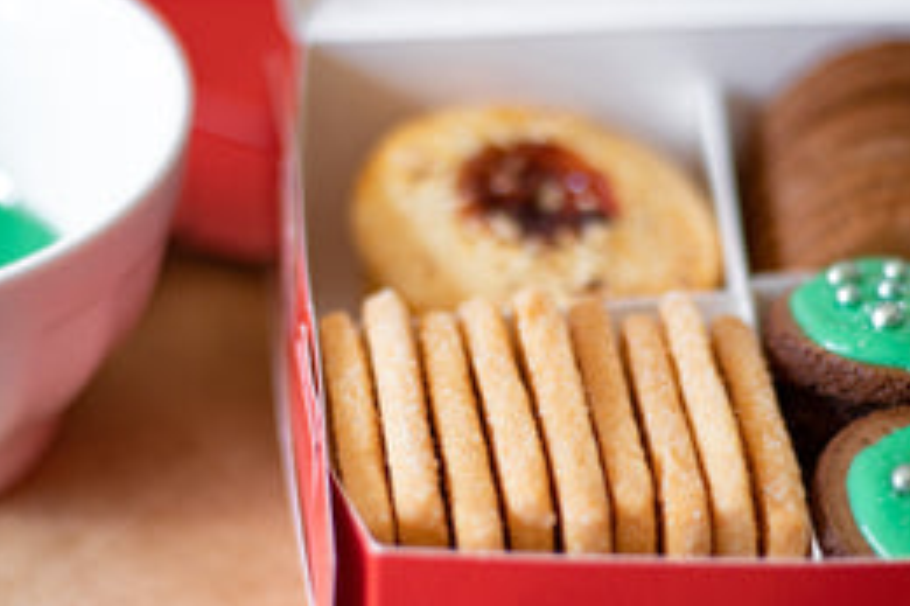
Prompt: The length of the red jam filling is what?
Options: 0.027 metres | 0.014 metres
Response: 0.027 metres

Prompt: Give the true size of the round shortbread cookie at column 526, row 208 along its longest axis.
Options: 0.063 metres | 0.021 metres | 0.012 metres | 0.036 metres
Response: 0.063 metres

